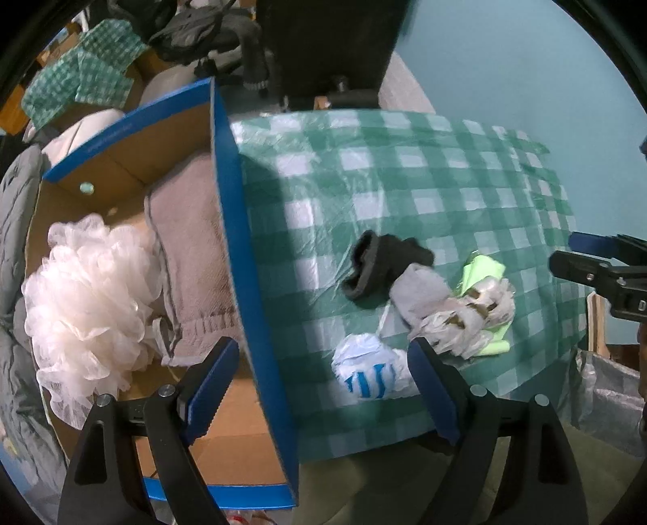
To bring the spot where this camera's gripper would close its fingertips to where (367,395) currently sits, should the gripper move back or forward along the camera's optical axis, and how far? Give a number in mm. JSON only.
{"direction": "forward", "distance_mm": 45}

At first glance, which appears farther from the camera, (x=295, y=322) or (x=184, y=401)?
(x=295, y=322)

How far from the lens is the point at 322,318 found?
22.8 centimetres

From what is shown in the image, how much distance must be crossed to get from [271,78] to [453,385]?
1.27 m

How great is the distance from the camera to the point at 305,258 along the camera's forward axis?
0.23 meters

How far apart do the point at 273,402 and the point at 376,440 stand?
144mm

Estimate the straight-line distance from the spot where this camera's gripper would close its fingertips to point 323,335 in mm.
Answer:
98

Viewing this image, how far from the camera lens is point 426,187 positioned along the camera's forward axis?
257 mm

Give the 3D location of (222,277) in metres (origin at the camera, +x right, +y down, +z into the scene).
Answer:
(-0.069, 0.004, 0.163)

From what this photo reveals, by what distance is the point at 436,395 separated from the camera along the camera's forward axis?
0.07 metres

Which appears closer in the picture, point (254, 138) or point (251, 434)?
point (251, 434)

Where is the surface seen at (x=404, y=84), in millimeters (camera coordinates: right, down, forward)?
(322, -731, 717)

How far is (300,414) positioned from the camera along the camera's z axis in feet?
0.69

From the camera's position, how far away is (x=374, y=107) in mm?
906

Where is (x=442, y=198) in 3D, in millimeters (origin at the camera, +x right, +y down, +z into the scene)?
(141, -86, 256)

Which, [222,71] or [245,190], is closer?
[245,190]

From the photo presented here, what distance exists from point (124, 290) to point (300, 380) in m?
0.17

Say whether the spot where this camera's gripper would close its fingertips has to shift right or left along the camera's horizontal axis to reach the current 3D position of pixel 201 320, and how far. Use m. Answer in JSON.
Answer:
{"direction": "left", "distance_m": 0.085}

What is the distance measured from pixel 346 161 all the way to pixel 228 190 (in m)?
0.15

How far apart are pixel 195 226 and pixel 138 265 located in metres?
0.06

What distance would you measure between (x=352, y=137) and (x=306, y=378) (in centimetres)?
26.6

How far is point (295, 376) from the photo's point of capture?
8.55 inches

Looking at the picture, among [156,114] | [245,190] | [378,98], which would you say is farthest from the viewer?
[378,98]

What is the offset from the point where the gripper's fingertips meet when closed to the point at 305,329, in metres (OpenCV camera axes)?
(-0.015, 0.018, 0.094)

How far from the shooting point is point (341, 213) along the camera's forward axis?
0.801ft

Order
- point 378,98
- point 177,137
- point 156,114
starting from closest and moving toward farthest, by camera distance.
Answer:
1. point 156,114
2. point 177,137
3. point 378,98

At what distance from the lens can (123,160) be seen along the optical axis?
0.18 meters
